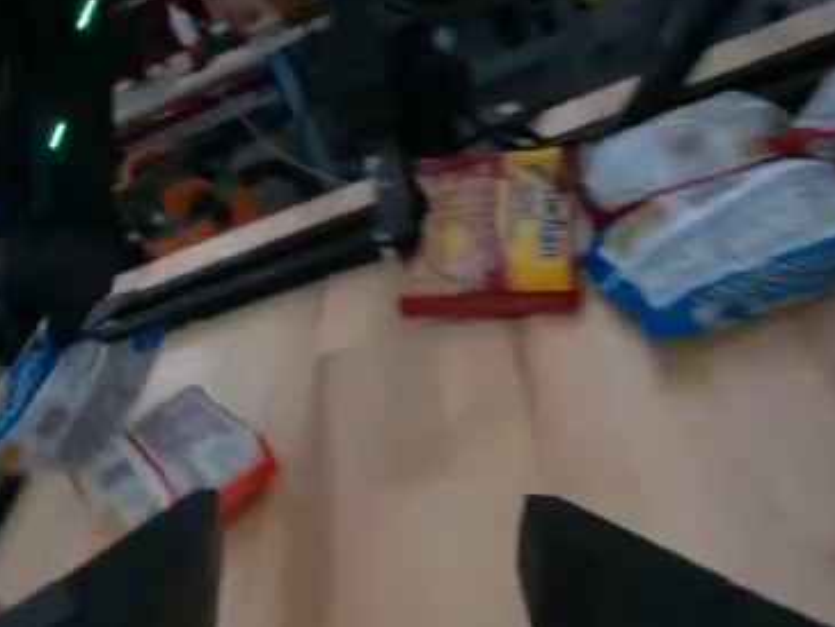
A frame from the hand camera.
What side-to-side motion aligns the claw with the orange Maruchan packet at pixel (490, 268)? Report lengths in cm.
right by 10.0 centimeters
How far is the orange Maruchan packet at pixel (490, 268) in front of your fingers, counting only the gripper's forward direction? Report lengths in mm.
382 millimeters
